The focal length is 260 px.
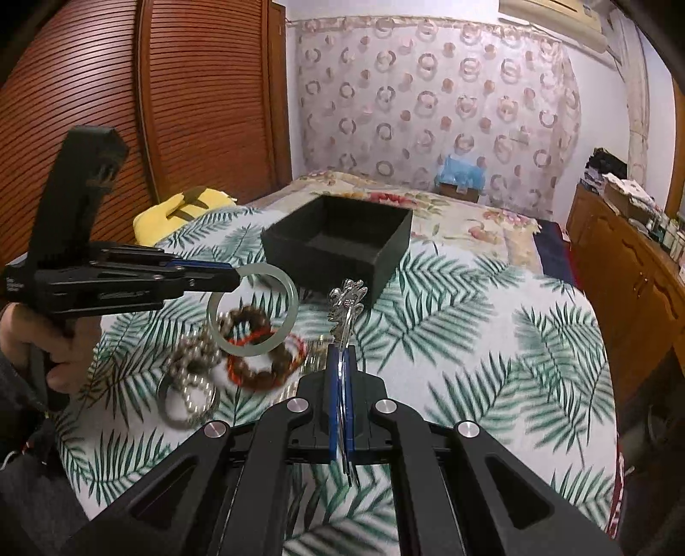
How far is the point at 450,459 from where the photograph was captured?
63 millimetres

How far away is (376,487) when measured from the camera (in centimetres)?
12.9

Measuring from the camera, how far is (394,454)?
0.06 meters

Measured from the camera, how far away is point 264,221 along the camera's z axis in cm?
41.4

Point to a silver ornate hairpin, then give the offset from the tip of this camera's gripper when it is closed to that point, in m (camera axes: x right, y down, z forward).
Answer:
(348, 300), offset (0.002, -0.031, 0.003)

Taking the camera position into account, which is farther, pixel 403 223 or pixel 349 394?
pixel 403 223

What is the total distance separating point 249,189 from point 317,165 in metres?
1.19

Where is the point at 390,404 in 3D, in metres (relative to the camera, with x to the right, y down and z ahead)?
(0.016, 0.038, 0.080)

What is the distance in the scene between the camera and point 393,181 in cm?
203.0

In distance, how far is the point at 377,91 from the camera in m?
1.61

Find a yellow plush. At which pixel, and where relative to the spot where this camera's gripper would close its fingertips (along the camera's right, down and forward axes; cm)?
[184,210], offset (-47.0, -27.1, 53.5)

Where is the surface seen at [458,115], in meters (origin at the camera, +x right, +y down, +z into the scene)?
(0.868, -1.280, 1.502)

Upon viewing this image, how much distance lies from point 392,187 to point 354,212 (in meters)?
1.15

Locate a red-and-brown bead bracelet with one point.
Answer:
[266, 355]

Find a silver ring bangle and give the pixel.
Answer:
(171, 411)

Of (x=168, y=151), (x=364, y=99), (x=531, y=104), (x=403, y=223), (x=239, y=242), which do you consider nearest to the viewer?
(x=403, y=223)

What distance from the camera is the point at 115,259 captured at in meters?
0.14

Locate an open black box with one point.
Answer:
(338,244)

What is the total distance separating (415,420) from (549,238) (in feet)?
4.39

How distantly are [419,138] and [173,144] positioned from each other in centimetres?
170.3

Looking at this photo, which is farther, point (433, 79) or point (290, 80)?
point (290, 80)

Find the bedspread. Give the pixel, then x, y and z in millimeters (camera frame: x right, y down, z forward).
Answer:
[471, 342], at (117, 49, 214)

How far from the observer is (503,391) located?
0.17 m
